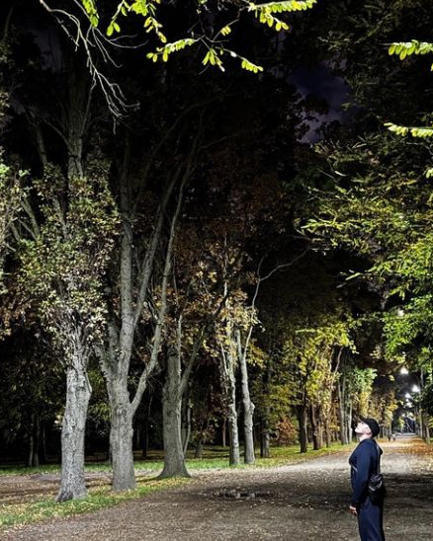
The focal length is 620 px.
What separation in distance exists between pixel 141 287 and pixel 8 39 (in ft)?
24.4

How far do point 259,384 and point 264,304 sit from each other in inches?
210

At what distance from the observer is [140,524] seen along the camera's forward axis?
11769mm

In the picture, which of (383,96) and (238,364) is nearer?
(383,96)

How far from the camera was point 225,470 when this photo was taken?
26850mm

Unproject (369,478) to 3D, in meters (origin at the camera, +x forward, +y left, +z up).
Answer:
(6.63, -1.64, -2.23)

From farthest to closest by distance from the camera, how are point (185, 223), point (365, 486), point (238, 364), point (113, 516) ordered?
point (238, 364) → point (185, 223) → point (113, 516) → point (365, 486)

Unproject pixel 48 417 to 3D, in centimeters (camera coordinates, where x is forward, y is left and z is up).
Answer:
(3486, 953, -835)

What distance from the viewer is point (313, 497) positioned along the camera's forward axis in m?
15.3

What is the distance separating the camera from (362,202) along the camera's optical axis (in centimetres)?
1153

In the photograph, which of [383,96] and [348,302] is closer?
[383,96]

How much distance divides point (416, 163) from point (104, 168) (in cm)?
849

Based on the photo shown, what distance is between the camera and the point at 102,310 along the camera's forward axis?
15703 mm

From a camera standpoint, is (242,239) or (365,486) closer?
(365,486)

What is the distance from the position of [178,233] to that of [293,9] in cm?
1861

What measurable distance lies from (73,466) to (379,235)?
31.6ft

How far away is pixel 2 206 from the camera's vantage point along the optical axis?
46.3 ft

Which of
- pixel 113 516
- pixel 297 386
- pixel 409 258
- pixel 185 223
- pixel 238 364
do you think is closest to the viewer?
pixel 409 258

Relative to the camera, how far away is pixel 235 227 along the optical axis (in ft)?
77.8

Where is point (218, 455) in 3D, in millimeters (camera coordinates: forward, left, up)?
(46736, -187, -14064)

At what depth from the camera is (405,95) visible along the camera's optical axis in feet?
38.7

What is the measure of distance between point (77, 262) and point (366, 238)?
7241 mm

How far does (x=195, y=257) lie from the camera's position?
23.3 metres
